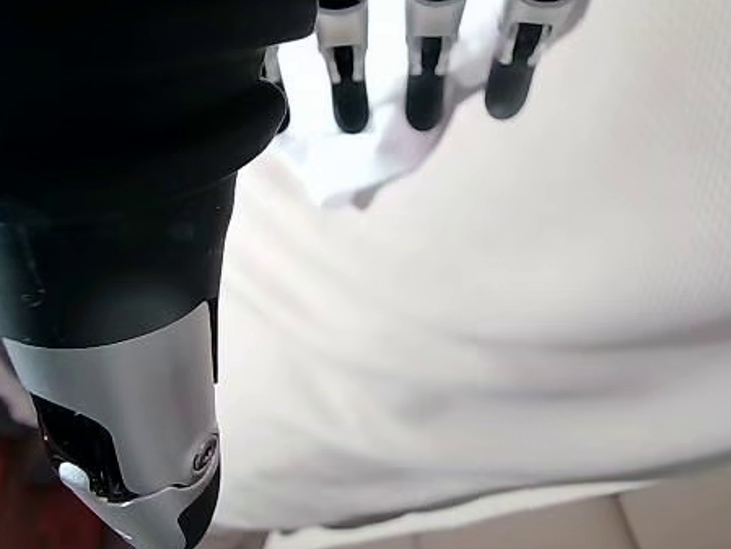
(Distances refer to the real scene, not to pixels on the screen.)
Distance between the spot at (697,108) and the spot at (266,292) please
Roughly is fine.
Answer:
337 mm
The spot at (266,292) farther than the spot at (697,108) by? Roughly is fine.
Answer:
224 mm
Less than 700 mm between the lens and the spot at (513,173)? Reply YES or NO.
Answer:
YES
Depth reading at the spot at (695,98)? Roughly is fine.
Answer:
229 mm
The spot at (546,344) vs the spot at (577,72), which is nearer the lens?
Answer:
the spot at (577,72)
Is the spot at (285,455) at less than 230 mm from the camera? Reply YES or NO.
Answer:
NO
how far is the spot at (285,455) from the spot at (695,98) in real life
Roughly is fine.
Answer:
426 mm
